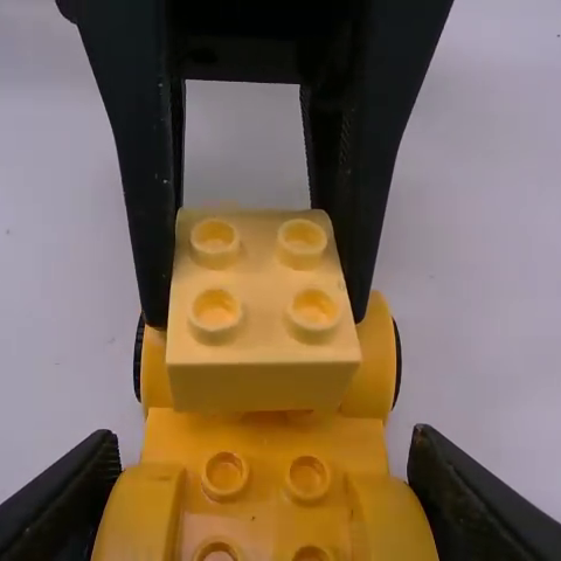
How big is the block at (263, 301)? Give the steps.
Real size: about 4.2 cm
Edges: (263, 210), (263, 409)
Apparent size = 409 - 210 = 199 px
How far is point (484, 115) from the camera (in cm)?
23.1
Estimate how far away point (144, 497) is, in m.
0.080
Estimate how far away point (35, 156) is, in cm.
19.0
